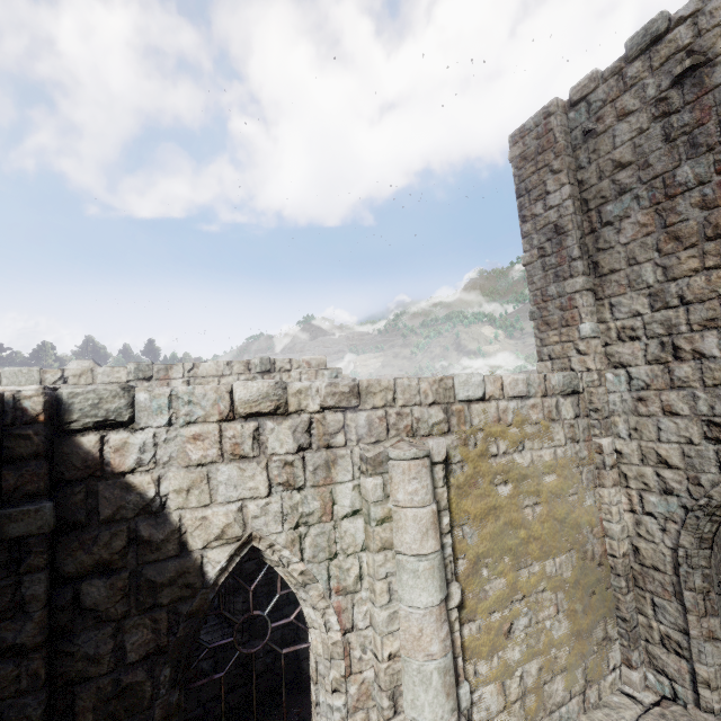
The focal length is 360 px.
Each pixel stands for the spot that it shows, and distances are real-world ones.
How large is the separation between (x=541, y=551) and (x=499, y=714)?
2461 mm

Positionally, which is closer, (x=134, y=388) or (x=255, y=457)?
(x=134, y=388)

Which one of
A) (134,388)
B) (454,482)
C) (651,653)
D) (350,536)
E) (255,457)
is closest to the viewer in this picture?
(134,388)

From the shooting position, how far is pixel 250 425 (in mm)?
4438

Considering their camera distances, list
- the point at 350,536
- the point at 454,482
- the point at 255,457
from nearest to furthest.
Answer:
the point at 255,457
the point at 350,536
the point at 454,482

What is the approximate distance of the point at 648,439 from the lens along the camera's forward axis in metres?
6.79

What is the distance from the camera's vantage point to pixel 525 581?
19.9 feet

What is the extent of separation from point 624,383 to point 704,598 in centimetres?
383

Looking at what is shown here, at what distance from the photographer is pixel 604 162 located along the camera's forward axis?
730 cm

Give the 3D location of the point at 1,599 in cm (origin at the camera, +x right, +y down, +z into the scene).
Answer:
(-312, 208, 313)

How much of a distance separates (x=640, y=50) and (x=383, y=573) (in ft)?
32.7

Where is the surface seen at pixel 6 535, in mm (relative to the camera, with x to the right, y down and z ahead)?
(-3098, 1532, 3152)

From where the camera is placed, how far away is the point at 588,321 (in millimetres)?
7410

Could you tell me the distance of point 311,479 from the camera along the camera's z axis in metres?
4.69

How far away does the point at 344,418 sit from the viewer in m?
4.99

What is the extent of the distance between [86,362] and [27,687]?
17.9ft

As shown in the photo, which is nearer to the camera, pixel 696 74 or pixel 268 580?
pixel 696 74

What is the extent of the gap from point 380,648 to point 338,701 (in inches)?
31.8

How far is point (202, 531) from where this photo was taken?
4.07 meters

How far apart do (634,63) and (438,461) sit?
8248 millimetres

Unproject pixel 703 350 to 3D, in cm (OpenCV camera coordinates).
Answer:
(572, -16, 602)

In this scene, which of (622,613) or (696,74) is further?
(622,613)

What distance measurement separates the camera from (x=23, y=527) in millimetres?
3205
